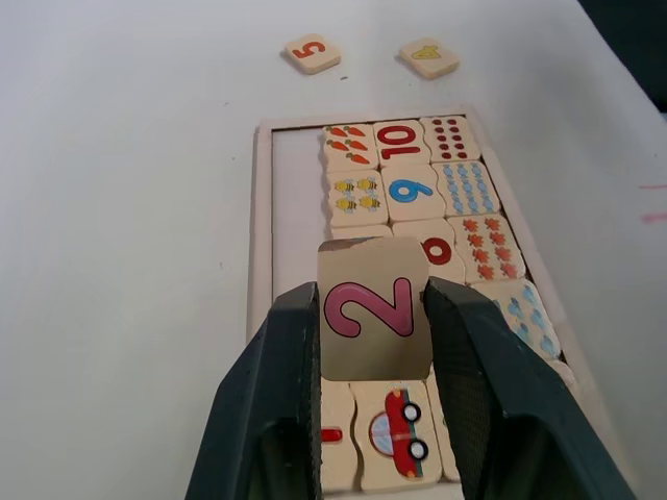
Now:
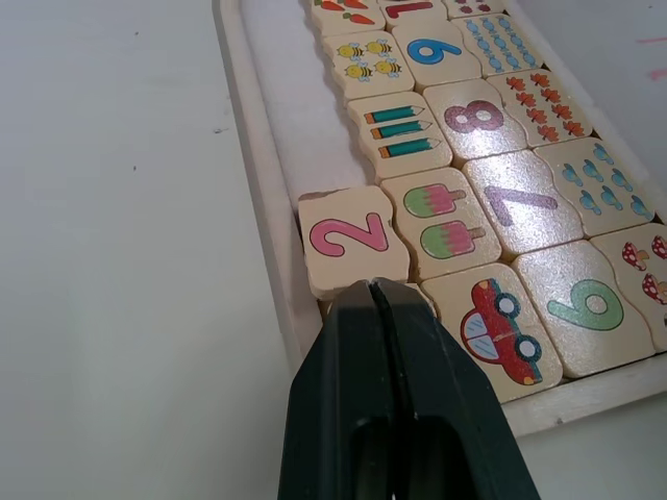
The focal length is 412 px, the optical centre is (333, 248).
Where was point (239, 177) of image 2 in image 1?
[242, 277]
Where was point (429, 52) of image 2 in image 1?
[406, 192]
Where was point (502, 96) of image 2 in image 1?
[456, 235]
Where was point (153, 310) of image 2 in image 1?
[161, 372]
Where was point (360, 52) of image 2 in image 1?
[351, 187]
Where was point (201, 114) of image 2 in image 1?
[227, 222]
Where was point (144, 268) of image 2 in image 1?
[162, 338]
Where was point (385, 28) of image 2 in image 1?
[376, 168]
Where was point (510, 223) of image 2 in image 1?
hidden
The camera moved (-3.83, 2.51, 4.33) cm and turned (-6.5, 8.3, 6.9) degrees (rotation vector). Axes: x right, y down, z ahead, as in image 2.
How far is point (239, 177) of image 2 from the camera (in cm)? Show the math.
Match in image 1: (242, 277)
Lens distortion: small
Corrected for the turn = (242, 277) rotated by (6.5, -8.3, -6.9) degrees = (179, 245)
Shift in y = 245 - 177 = 68 px
Pixels from centre = 245 - 248 = -3 px
Depth = (focal length * move down - pixels from centre * move ahead) / shift = (412 * 2.51 - (-3) * 4.33) / 68 = (1034.12 - (-12.99)) / 68 = 1047.11 / 68 = 15.4 cm
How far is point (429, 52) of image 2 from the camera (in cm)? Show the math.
Match in image 1: (406, 192)
Lens distortion: small
Corrected for the turn = (406, 192) rotated by (6.5, -8.3, -6.9) degrees = (337, 140)
Shift in x = 337 - 429 = -92 px
Pixels from centre = 337 - 333 = 4 px
Depth = (focal length * move right - pixels from centre * move ahead) / shift = (412 * (-3.83) - 4 * 4.33) / (-92) = (-1577.96 - 17.32) / (-92) = -1595.28 / (-92) = 17.3 cm
